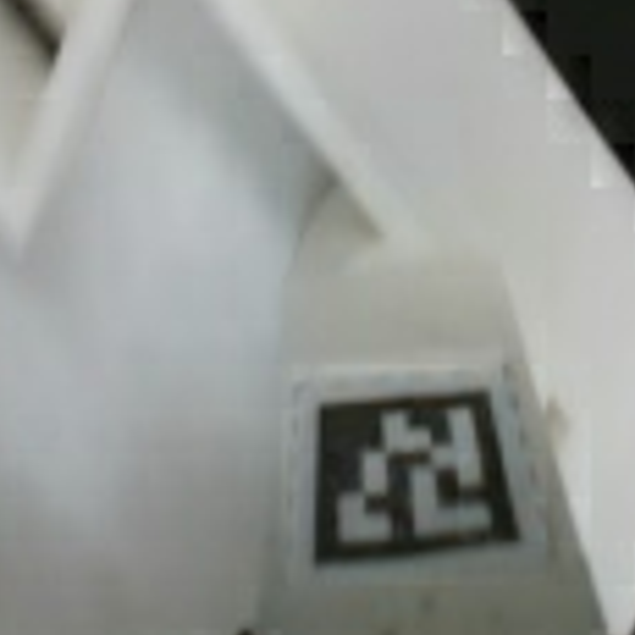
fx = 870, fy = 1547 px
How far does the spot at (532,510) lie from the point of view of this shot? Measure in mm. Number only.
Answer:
79
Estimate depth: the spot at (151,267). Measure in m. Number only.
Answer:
0.150
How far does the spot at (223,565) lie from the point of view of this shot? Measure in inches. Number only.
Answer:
6.3
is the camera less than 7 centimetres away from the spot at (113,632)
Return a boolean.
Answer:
false
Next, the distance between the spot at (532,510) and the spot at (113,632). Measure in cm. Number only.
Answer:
10.5
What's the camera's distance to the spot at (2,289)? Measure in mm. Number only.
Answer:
152
